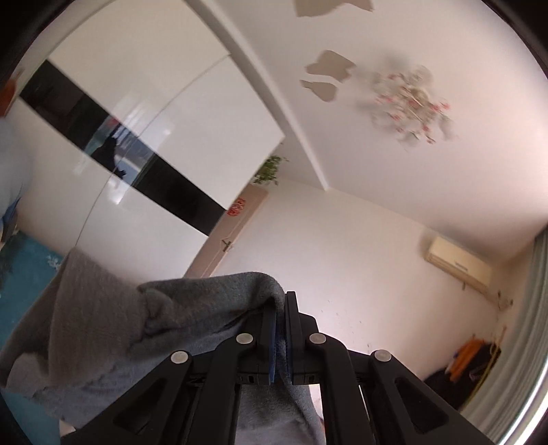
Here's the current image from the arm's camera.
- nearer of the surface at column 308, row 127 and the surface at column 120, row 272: the surface at column 120, row 272
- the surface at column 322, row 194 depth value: 2.68 meters
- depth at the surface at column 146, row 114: 1.01 meters
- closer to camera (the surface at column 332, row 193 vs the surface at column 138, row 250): the surface at column 138, row 250
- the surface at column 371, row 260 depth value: 2.06 meters
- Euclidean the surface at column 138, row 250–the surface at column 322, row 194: 2.23 meters
